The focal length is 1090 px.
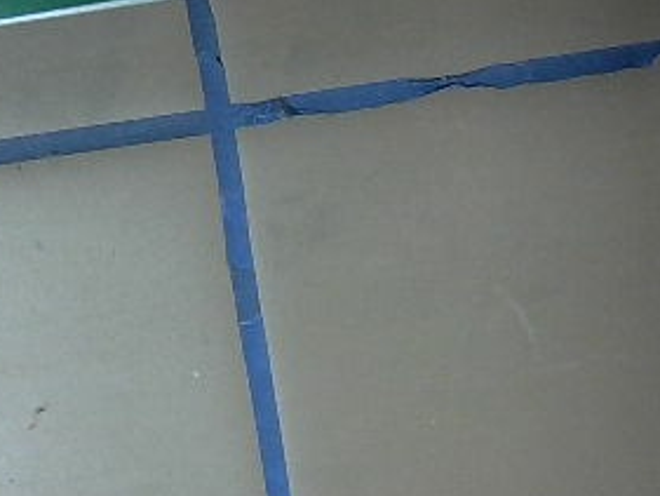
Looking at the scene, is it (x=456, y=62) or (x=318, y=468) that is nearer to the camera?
(x=456, y=62)

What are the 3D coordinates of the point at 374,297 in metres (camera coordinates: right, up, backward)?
(0.018, -0.020, -0.455)

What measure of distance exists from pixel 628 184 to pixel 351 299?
0.402 ft

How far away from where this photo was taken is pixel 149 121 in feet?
1.434

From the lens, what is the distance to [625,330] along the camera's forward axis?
0.461 m

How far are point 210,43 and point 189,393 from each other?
0.147 meters

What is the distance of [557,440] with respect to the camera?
0.471m

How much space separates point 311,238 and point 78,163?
0.099 metres

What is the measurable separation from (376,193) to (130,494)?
0.551 feet

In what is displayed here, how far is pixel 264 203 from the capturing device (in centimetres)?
44.5

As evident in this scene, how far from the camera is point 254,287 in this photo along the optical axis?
0.453 meters

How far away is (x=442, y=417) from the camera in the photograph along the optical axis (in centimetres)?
46.7

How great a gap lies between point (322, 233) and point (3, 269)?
13.3 cm

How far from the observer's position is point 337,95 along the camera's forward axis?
17.18 inches

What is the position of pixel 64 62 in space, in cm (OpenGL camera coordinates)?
(-10.6, 7.4, -43.1)

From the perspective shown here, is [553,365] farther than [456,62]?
Yes

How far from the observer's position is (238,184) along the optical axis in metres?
0.443

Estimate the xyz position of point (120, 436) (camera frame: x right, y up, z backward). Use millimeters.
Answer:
(-89, -80, -466)

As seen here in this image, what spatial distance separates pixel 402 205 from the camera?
0.447 meters

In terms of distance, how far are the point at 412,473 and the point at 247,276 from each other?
0.112 m

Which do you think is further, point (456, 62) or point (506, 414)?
point (506, 414)
